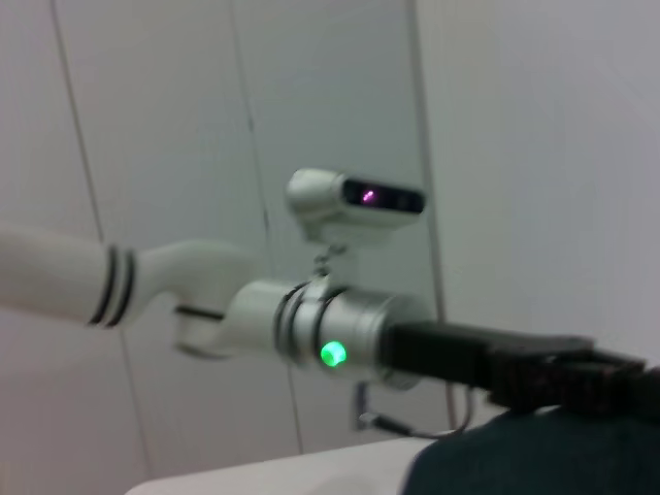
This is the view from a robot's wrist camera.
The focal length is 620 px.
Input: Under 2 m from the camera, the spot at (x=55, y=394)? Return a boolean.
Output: True
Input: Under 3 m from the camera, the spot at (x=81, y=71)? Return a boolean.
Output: True
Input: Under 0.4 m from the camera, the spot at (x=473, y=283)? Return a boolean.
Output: False
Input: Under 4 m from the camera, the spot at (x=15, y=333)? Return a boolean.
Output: True
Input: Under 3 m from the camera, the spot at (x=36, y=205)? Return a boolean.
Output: True
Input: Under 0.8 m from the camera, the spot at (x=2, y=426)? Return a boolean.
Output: False
